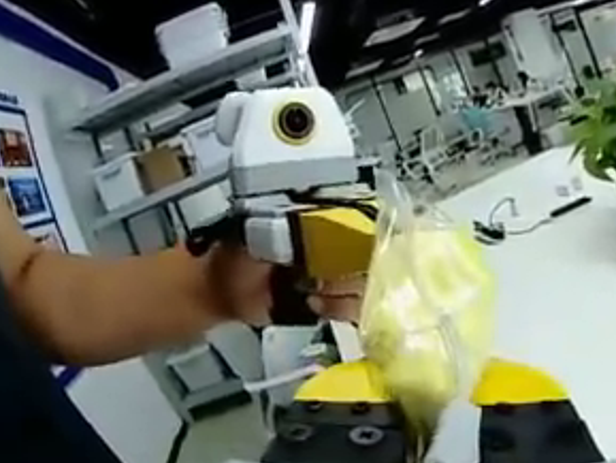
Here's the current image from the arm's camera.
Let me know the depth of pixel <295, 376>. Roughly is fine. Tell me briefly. The depth of pixel <295, 376> is 1.3 metres.
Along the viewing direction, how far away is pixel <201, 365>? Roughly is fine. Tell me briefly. The depth of pixel <201, 365> is 2.6 metres.
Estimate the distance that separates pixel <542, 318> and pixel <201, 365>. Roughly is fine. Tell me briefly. The segment joining pixel <542, 318> and pixel <201, 365> has a length of 2.3 metres.
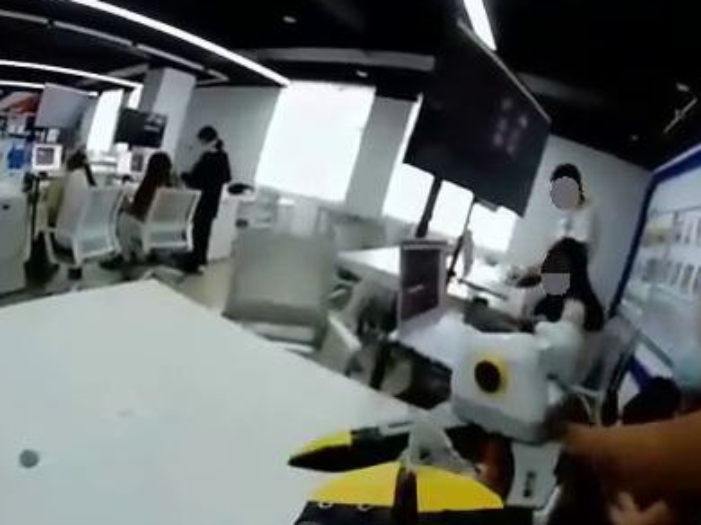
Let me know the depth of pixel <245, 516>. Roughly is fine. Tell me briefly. The depth of pixel <245, 516> is 0.4 metres.
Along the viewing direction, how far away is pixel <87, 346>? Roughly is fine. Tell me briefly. The depth of pixel <87, 346> is 0.7 metres.
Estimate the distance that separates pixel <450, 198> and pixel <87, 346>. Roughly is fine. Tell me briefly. The segment joining pixel <450, 198> and pixel <87, 346> has a length of 4.1 metres.
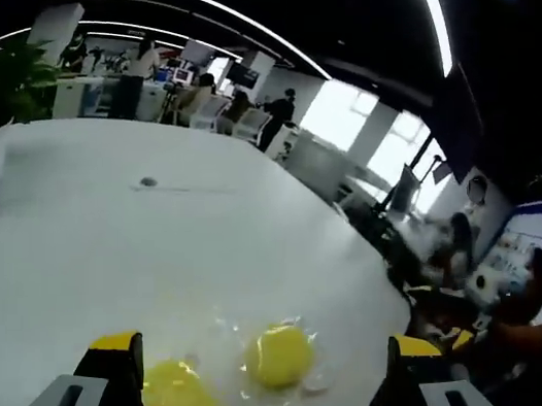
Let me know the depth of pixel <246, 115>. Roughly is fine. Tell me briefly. The depth of pixel <246, 115> is 2.7 metres.
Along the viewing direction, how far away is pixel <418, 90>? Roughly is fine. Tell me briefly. The depth of pixel <418, 90> is 2.7 metres.
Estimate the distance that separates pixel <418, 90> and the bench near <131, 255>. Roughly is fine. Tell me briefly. The segment joining pixel <418, 90> and the bench near <131, 255> has a length of 4.2 metres.
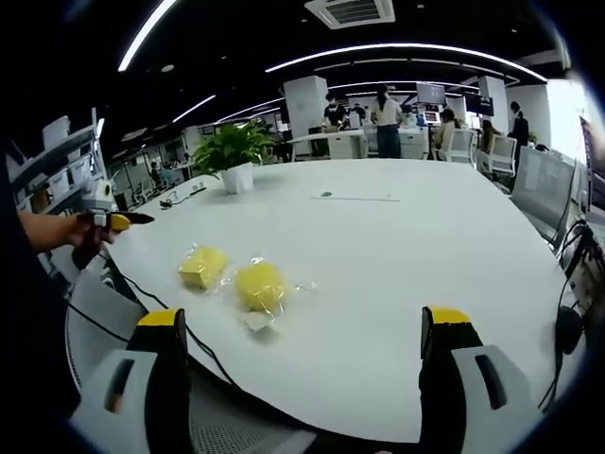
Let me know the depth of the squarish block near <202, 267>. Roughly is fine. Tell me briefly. The depth of the squarish block near <202, 267> is 0.4 metres.
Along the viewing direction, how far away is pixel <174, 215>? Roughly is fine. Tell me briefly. The depth of pixel <174, 215> is 0.8 metres.
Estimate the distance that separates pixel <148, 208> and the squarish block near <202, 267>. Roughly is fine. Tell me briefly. The segment joining pixel <148, 208> and the squarish block near <202, 267> has a length of 1.3 metres.
